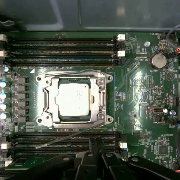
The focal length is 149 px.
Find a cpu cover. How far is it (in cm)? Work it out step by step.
Pixel: (101, 98)
Edges: (43, 98), (106, 98)
Apparent span = 106 - 43 = 63 px
Actual span ≈ 8.3 cm
Depth = focal length × actual span / apparent span = 149 × 8.3 / 63 = 19.6 cm
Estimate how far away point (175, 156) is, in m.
0.206
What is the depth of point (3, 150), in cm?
18.4
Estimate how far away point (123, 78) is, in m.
0.201
